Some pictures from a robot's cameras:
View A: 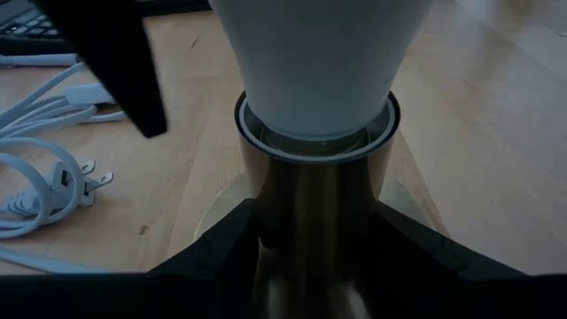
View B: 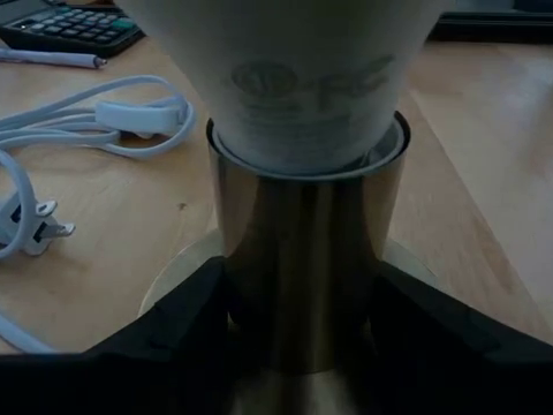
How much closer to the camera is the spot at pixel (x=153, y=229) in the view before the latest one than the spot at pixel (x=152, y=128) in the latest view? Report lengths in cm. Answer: 7.5
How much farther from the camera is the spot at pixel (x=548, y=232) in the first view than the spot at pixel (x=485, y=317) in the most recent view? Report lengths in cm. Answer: 5.5
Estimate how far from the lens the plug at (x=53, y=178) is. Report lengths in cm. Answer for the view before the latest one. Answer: 14.8
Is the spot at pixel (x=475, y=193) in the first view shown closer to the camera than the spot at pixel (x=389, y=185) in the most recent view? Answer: no
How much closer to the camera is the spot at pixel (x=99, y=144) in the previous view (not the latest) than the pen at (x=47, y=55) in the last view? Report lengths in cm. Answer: 15.4
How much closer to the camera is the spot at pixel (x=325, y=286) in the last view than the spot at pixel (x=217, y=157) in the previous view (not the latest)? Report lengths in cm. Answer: 9.9
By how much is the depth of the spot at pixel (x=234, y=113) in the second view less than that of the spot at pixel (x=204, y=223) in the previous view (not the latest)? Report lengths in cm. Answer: 7.9
